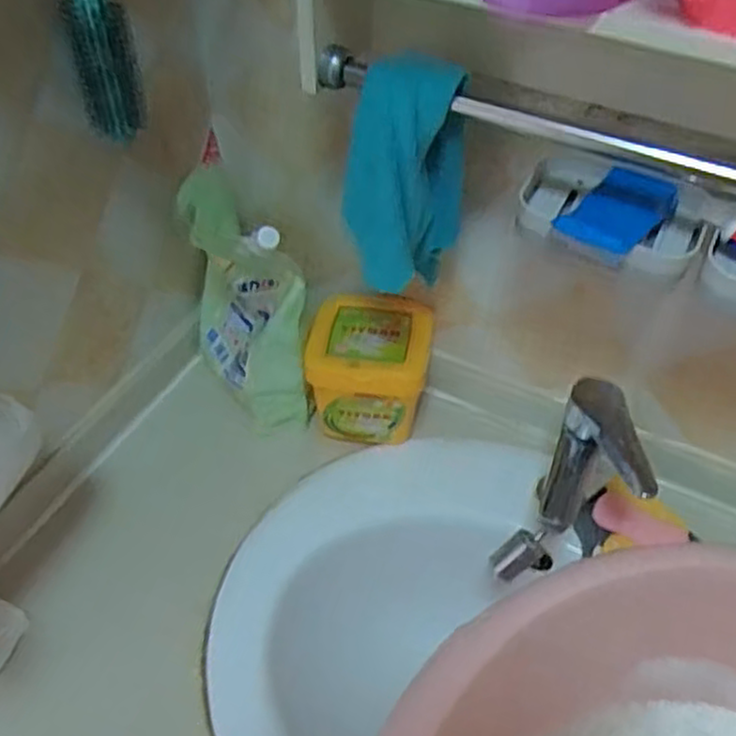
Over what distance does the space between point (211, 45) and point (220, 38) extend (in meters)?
0.010

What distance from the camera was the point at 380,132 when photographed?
51.3cm

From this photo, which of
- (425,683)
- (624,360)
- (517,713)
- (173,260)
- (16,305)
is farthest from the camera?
(173,260)

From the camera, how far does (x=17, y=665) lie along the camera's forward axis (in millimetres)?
636

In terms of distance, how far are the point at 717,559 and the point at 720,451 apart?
0.244 meters

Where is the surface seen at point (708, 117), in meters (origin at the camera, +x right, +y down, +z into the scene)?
(0.297, -0.218, 0.652)

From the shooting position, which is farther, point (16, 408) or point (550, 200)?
point (550, 200)

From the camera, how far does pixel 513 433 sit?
0.797 metres

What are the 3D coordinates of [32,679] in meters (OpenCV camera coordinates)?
(-0.291, 0.269, 0.647)

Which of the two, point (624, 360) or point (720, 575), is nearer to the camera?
point (720, 575)

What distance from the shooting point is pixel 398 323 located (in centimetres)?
75.0

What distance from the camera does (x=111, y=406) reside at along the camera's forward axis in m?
0.745

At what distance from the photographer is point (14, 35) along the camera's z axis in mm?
515

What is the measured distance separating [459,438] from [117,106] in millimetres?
467

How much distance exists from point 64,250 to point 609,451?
48.9 centimetres

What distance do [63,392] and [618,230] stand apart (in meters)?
0.500

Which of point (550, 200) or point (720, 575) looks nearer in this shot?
point (720, 575)

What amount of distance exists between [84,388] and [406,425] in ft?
1.046

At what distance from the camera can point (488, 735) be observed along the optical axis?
0.470 meters

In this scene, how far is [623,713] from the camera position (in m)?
0.560

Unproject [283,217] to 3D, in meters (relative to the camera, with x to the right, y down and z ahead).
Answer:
(-0.084, -0.150, 0.746)

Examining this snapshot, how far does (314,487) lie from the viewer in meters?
0.723

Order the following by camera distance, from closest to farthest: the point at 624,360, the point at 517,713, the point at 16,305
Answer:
1. the point at 517,713
2. the point at 16,305
3. the point at 624,360
